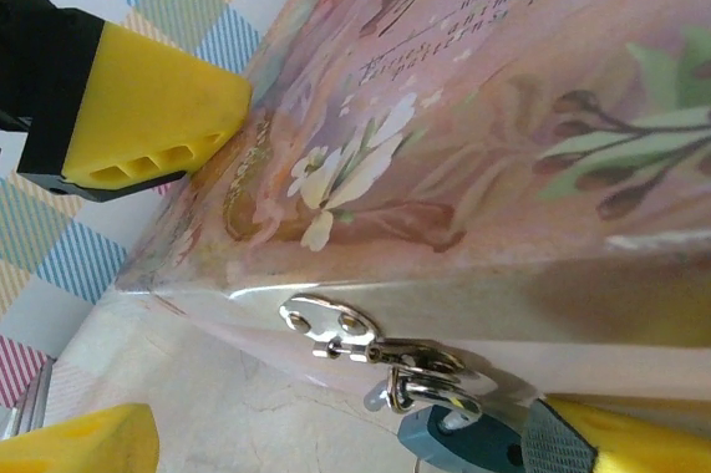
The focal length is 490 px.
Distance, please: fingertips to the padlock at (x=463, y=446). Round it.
The fingertips are 3cm from the padlock at (x=463, y=446).
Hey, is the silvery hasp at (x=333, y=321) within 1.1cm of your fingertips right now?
nope
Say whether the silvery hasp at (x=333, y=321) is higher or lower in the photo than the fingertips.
In the photo, the silvery hasp at (x=333, y=321) appears higher than the fingertips.
